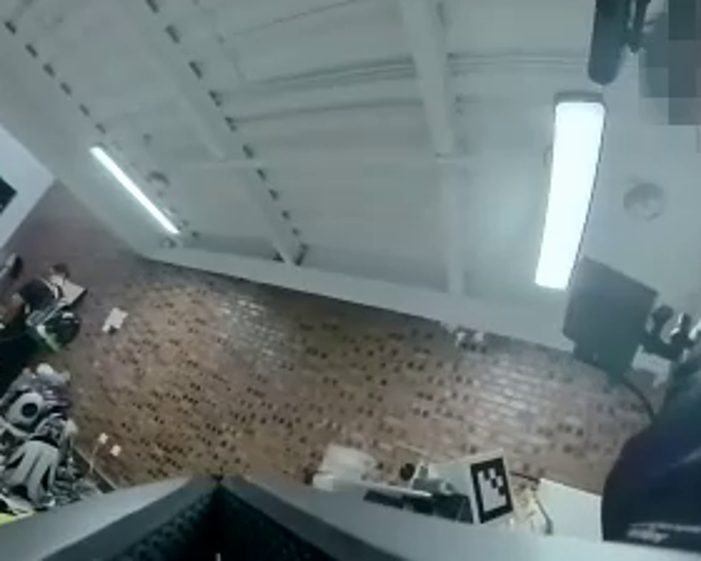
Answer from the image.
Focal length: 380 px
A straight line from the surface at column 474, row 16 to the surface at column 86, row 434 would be 14.5 ft long.
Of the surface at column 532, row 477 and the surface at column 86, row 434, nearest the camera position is the surface at column 532, row 477.
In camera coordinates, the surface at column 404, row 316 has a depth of 10.0 ft.
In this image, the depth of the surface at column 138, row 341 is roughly 11.7 ft.
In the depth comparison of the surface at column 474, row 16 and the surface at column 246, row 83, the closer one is the surface at column 474, row 16.
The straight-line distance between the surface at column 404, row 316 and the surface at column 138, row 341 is 8.8 ft.
